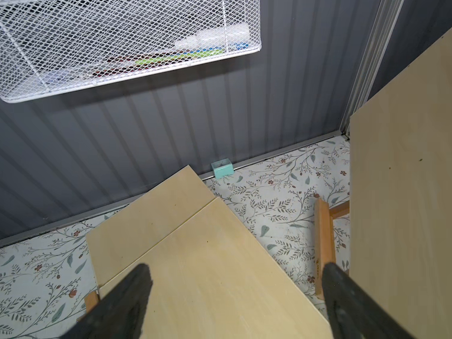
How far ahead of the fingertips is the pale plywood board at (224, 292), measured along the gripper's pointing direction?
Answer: about 16 cm
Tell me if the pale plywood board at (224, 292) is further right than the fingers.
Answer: nope
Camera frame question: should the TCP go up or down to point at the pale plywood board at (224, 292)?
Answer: down
